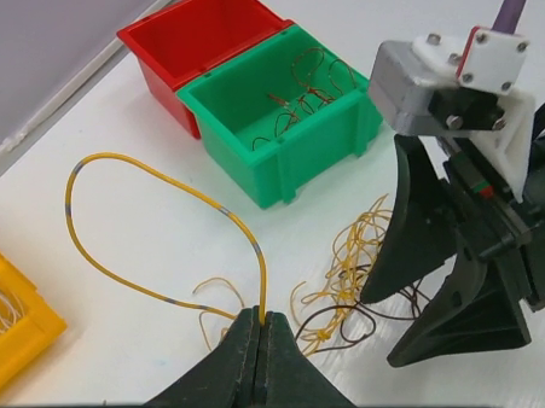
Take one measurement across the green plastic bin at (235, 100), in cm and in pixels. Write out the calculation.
Actual span ≈ 13.3 cm
Edges: (248, 50), (321, 172)
Span in the image = √((321 - 248)² + (172 - 50)²) = 142 px
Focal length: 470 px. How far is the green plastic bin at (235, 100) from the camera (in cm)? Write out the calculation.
Depth = focal length · actual span / span in the image = 470 · 13.3 / 142 = 44.0 cm
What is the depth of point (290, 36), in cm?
45.6
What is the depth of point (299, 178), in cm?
44.2
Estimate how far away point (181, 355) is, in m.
0.381
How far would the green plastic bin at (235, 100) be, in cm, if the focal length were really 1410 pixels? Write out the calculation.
Depth = focal length · actual span / span in the image = 1410 · 13.3 / 142 = 132.1 cm
